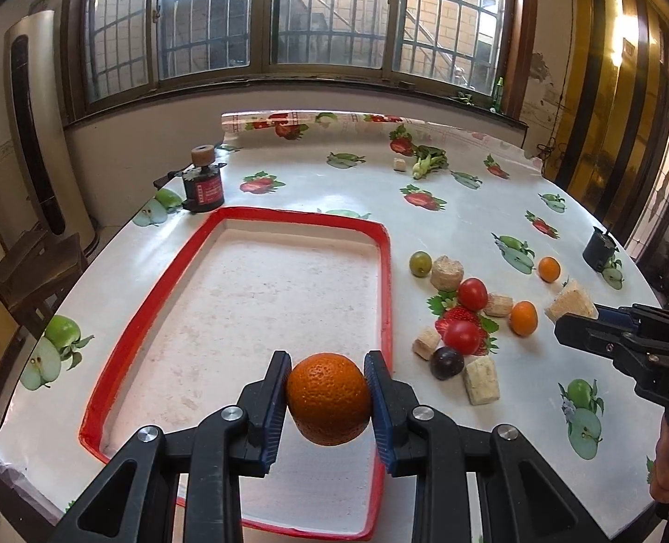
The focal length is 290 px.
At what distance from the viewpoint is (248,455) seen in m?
0.06

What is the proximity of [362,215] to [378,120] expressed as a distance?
30.4cm

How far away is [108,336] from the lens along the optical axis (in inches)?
8.07

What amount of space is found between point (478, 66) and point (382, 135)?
1202mm

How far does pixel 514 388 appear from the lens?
0.20 m

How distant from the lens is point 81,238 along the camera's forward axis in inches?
52.79

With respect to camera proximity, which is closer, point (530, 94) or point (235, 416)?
point (235, 416)

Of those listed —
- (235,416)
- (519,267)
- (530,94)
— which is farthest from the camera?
(530,94)

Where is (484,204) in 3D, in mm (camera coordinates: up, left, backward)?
(127, -279, -472)

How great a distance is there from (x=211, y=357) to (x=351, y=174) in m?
0.41

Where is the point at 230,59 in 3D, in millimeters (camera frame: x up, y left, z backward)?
(1173, 551, -1174)

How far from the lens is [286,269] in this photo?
0.29m

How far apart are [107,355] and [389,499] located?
0.26 metres

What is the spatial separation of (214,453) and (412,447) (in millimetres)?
54

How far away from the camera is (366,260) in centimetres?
31.6

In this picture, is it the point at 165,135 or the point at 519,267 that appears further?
the point at 165,135

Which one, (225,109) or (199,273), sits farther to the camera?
(225,109)

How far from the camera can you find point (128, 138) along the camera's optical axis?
1.23 m

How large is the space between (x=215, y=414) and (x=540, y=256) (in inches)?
18.58

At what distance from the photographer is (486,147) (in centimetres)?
63.4

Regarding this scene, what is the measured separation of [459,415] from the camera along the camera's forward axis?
0.19m

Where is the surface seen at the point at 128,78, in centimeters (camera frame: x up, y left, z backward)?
(126.1, 128.7, -114.5)

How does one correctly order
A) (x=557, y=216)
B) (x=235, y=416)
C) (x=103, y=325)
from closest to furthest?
(x=235, y=416), (x=103, y=325), (x=557, y=216)
